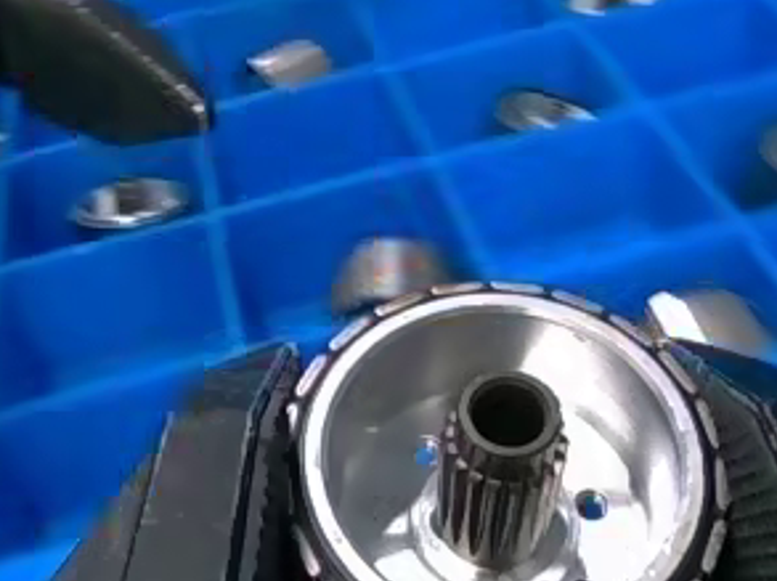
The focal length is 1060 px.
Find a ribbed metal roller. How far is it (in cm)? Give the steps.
Location: (513, 529)
Edges: (300, 521), (722, 521)
Size in pixels = 722 - 300 = 422 px
Real size ≈ 3.1 cm
Distance from the camera = focal length * real size / size in pixels = 1060 * 3.1 / 422 = 7.8 cm
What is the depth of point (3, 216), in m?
0.274
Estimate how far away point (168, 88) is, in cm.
17.1
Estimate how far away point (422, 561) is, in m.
0.079
